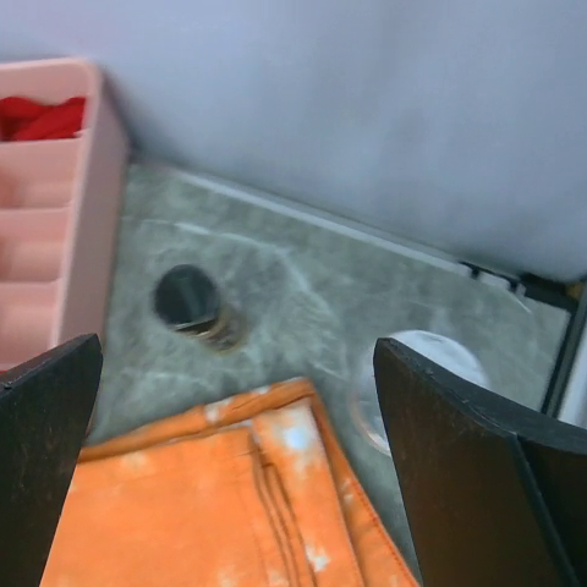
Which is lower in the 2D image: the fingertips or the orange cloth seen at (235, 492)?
the orange cloth seen at (235, 492)
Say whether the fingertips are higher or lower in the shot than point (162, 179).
lower
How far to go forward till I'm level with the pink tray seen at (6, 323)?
~14.8 cm
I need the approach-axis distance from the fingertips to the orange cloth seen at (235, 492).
~1.9 cm
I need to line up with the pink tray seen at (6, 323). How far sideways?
19.6 cm left
